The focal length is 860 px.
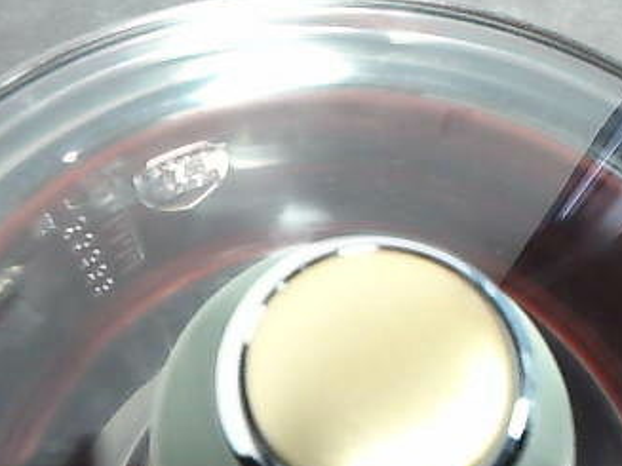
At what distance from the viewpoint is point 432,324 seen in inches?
5.05

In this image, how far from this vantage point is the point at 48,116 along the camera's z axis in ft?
0.682

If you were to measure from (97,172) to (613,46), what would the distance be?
0.276 meters

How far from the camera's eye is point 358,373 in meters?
0.124

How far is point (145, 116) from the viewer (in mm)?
215

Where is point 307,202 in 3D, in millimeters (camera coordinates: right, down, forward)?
(-1, -8, 231)

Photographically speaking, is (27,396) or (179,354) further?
(27,396)

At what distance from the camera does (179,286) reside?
9.04 inches

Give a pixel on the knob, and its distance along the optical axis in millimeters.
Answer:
[379,434], 120 millimeters

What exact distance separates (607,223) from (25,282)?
14.4 centimetres

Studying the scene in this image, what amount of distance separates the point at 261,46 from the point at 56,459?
126mm

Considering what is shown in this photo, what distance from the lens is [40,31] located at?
39.3 centimetres

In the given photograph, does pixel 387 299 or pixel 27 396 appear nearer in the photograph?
pixel 387 299

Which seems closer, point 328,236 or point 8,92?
point 8,92

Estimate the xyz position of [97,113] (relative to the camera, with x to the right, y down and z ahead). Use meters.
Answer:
(-0.050, -0.028, 0.211)

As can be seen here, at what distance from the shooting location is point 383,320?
12.8cm

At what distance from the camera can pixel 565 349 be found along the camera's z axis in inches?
9.25

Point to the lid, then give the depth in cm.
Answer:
[38, 244], 20.7 cm
